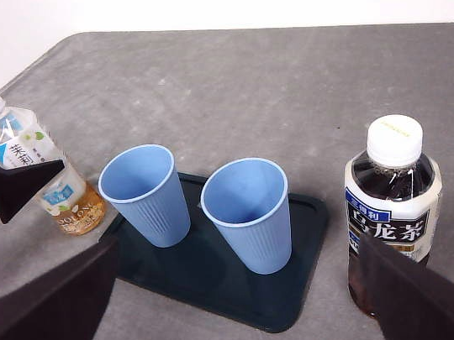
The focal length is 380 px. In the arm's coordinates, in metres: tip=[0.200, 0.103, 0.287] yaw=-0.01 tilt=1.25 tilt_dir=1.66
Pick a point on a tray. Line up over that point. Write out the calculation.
Tray: pixel (199, 272)
Where the gripper would land: below the image
Gap right in the image ≈ -0.115 m
Gap up in the image ≈ 0.160 m
Image right, in the arm's axes = (cos(yaw), sin(yaw)) = (cos(-0.01), sin(-0.01)) = (1.000, -0.010)
Image up, in the arm's axes = (-sin(yaw), cos(yaw)) = (0.010, 1.000)
Move = gap right * image right + gap up * image up = -0.115 * (1.000, -0.010) + 0.160 * (0.010, 1.000) = (-0.113, 0.161) m
Goal = tip + move = (0.200, 0.103) + (-0.113, 0.161) = (0.087, 0.264) m
Distance to move = sqrt((-0.113)^2 + 0.161^2) = 0.197 m
Lined up to begin with (within 0.02 m)? 0.197 >= 0.02, so no
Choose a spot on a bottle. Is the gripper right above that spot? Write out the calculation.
Bottle: pixel (16, 142)
Where the gripper would land: below the image
Gap right in the image ≈ -0.255 m
Gap up in the image ≈ 0.227 m
Image right, in the arm's axes = (cos(yaw), sin(yaw)) = (cos(-0.01), sin(-0.01)) = (1.000, -0.010)
Image up, in the arm's axes = (-sin(yaw), cos(yaw)) = (0.010, 1.000)
Move = gap right * image right + gap up * image up = -0.255 * (1.000, -0.010) + 0.227 * (0.010, 1.000) = (-0.253, 0.230) m
Goal = tip + move = (0.200, 0.103) + (-0.253, 0.230) = (-0.053, 0.333) m
Distance to move = sqrt((-0.253)^2 + 0.230^2) = 0.342 m
Lined up (within 0.02 m)? 0.342 >= 0.02, so no
